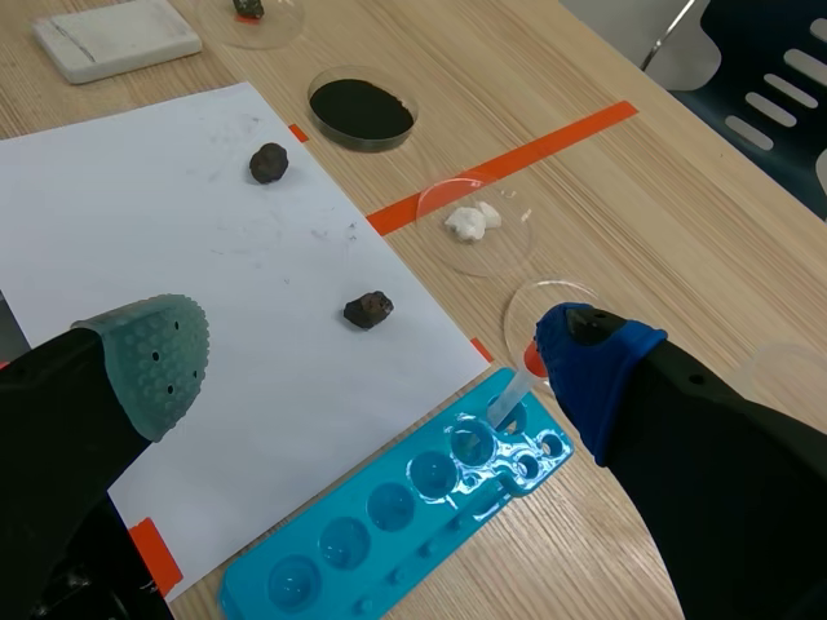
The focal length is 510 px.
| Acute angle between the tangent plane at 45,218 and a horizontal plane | 0 deg |
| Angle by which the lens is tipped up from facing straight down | 32 deg |
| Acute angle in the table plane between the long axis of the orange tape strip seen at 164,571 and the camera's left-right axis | 53 deg |
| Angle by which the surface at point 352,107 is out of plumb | 89 deg |
